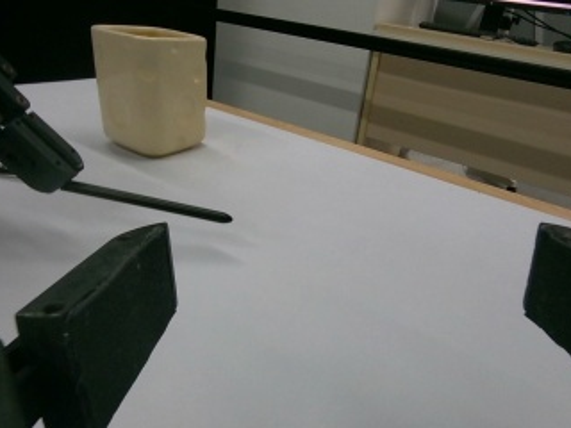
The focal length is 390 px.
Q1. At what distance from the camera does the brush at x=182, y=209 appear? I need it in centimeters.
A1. about 25.2cm

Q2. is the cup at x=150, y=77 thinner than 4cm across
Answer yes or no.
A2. no

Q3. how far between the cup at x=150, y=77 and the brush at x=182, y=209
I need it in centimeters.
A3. about 15.4cm

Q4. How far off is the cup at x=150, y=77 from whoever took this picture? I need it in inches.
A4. about 13.2in

